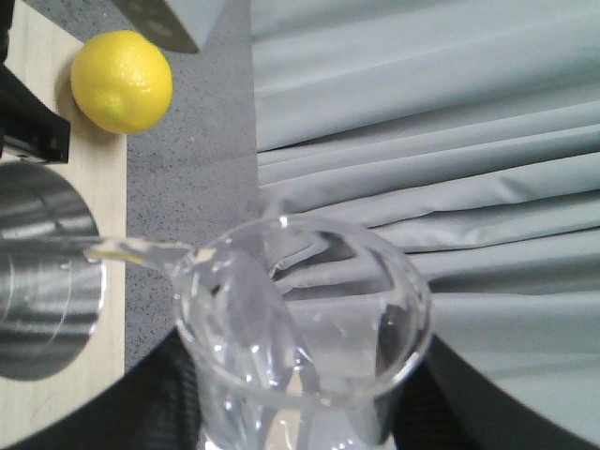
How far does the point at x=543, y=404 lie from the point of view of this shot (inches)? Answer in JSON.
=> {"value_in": 22.8}
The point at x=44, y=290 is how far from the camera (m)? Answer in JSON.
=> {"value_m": 0.114}
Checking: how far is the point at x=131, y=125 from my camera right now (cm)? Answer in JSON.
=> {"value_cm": 31.5}
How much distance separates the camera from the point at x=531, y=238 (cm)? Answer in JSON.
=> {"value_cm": 58.1}
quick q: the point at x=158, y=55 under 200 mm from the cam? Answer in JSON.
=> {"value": false}
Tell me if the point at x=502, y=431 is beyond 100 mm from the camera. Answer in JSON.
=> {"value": false}
